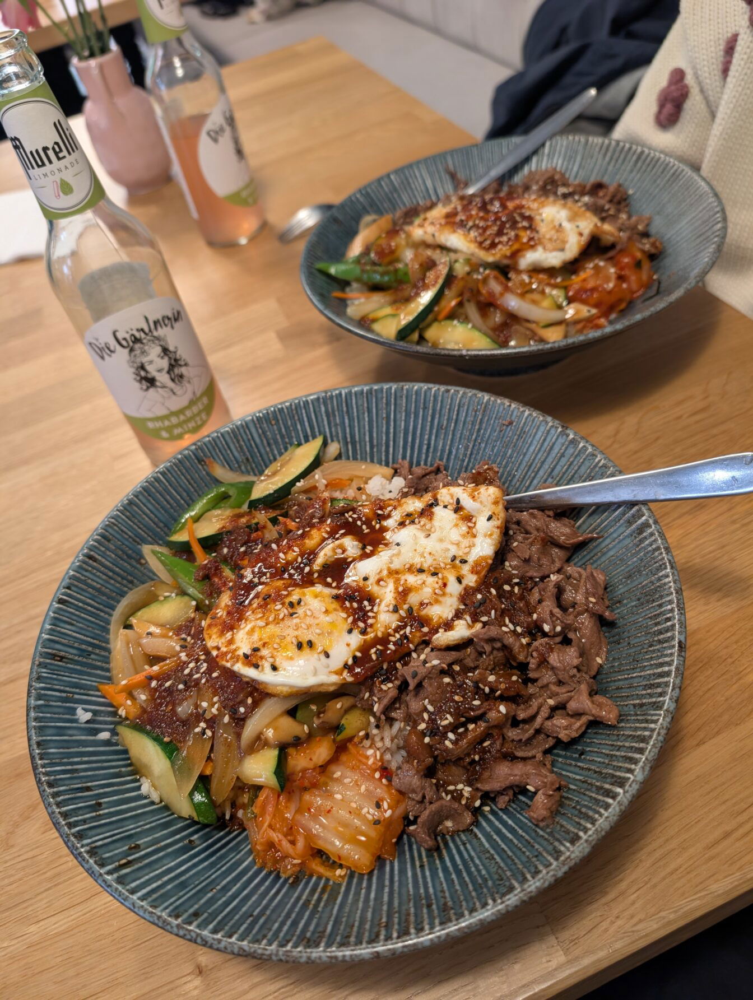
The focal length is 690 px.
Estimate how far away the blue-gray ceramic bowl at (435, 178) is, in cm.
45.6
